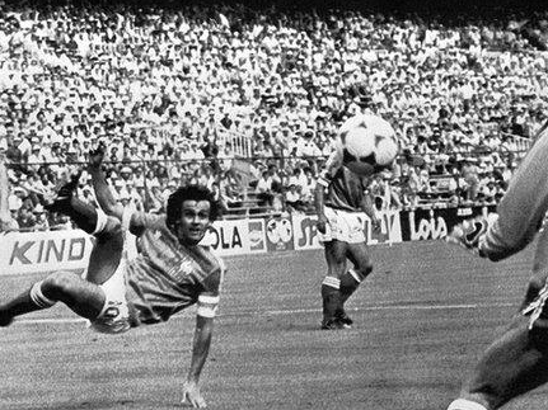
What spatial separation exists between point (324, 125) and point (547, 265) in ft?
92.3

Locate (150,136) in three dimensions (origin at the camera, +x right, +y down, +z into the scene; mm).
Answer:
(-2514, -1400, 31594)

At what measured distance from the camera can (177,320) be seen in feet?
54.2

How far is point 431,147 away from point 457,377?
83.8ft

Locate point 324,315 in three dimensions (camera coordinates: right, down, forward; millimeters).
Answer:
(468, 1018, 14218)

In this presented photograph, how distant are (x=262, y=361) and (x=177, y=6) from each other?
29490 mm

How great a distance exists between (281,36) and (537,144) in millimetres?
35501

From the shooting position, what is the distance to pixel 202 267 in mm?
9444

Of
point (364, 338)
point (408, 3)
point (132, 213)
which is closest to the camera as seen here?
point (132, 213)

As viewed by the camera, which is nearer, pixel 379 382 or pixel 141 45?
pixel 379 382

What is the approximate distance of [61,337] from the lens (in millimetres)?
14594

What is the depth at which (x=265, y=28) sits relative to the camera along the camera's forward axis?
40.6 metres

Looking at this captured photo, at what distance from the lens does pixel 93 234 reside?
967 cm

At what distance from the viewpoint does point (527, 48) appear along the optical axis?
43.5 m

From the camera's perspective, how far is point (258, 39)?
130 ft

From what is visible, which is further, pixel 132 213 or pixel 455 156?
pixel 455 156

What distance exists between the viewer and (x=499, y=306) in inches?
611

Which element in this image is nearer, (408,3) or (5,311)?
(5,311)

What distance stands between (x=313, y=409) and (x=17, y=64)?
24.9 meters

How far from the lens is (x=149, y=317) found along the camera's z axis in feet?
32.2

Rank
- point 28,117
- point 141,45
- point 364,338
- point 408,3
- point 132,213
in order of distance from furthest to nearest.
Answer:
point 408,3
point 141,45
point 28,117
point 364,338
point 132,213

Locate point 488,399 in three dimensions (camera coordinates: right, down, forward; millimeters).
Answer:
(697, 631, 4998)

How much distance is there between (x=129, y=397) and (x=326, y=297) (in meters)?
4.79
